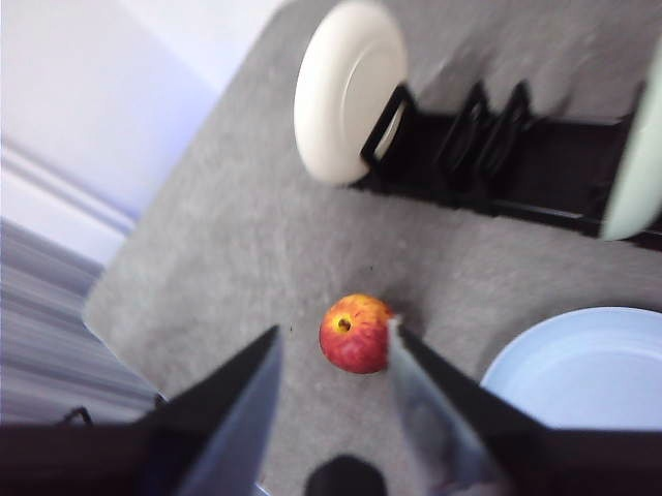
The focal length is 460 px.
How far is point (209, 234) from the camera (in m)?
0.74
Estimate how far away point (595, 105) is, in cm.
46.3
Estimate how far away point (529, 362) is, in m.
0.38
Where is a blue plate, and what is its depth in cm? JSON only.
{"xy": [584, 369], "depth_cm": 36.6}
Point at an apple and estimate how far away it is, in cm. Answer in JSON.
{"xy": [355, 324], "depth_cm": 42.6}
